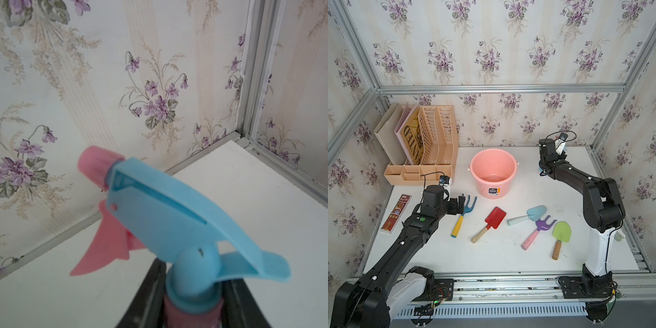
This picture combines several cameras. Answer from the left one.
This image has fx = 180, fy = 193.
<question>Estimate depth: pixel column 137, row 100. Tell me briefly.</question>
<answer>301mm.</answer>
<question>What depth does the camera see pixel column 246, row 163 at? Tell me briefly.</question>
<answer>Maybe 357mm.</answer>
<question>Pixel column 15, row 52 nearer to the lens than pixel column 274, row 223? True or false?</question>
<answer>true</answer>
<question>Is pixel column 48, row 215 at less than 200mm from the camera? True or false?</question>
<answer>false</answer>
<question>Say whether pixel column 110, row 314 is located less than 400mm from the camera that shot this. True or false?</question>
<answer>true</answer>
